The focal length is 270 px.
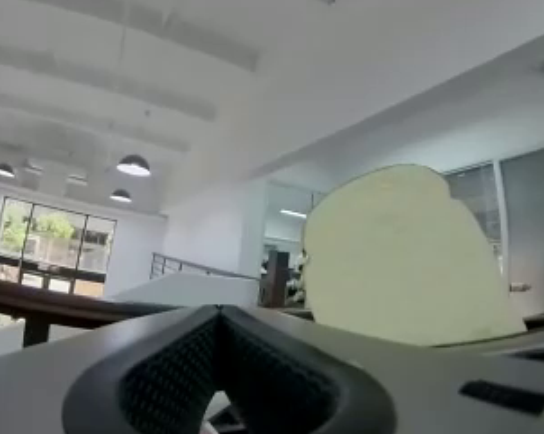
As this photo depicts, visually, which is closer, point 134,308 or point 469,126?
point 134,308

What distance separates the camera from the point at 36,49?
2.510m

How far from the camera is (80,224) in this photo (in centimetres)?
531.1

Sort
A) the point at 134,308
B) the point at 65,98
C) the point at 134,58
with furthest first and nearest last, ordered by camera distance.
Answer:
the point at 65,98 → the point at 134,58 → the point at 134,308

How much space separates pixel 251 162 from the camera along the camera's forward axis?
10.287 feet

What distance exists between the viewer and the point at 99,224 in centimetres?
551.1

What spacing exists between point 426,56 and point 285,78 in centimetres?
164.1

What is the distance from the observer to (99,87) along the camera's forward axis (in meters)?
3.308

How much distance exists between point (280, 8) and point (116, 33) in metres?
2.018

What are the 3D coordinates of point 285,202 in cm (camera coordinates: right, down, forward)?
(21.0, -21.8, 420.3)

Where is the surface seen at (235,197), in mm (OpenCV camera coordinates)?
(-502, -268, 3701)

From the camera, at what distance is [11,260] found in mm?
4640

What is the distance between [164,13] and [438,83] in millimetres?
2823

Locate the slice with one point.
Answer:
[409,262]

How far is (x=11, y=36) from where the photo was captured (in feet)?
7.070

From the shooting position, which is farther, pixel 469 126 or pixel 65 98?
pixel 65 98

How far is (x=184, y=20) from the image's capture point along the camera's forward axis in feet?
8.227

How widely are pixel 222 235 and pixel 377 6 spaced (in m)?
3.226
